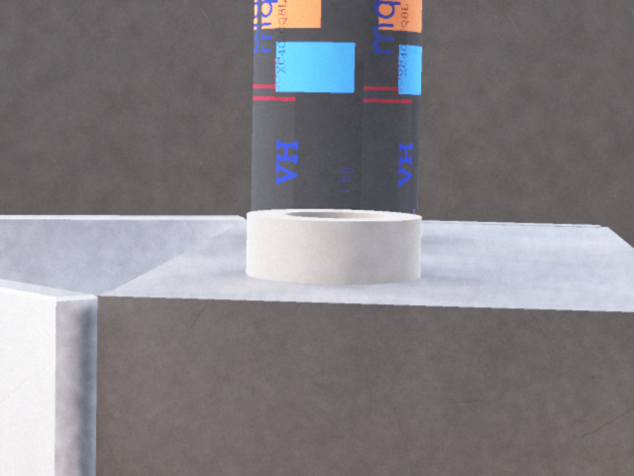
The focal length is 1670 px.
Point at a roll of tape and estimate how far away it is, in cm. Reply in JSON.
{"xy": [334, 246], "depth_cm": 50.1}
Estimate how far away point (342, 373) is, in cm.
45.2
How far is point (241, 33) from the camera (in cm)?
367.4
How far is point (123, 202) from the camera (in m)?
3.733
